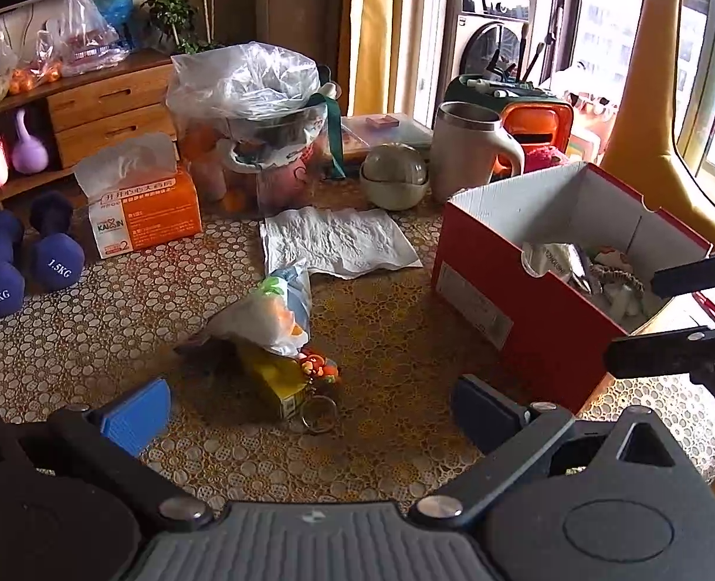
**Question:** From where this photo was taken, how far away is the orange tissue box near <146, 212>? No need to be exact.
**Answer:** Around 45cm.

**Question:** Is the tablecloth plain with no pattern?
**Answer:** No, it has a flower-like pattern.

**Question:** How far from the camera would you say the plastic-lined tub near <270, 130> is? No need to be exact.
**Answer:** Approximately 49cm.

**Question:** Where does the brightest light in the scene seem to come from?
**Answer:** The window at the upper right.

**Question:** For this photo, is the orange keychain toy near <318, 366> or the mug near <469, 148> closer to the camera?
**Answer:** Looks like the orange keychain toy.

**Question:** What's the spatial distance between the orange tissue box near <146, 212> and the plastic-lined tub near <270, 130>? No need to be exact.
**Answer:** I'd say 17cm.

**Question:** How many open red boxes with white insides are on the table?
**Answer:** There is one open red box with a white inside.

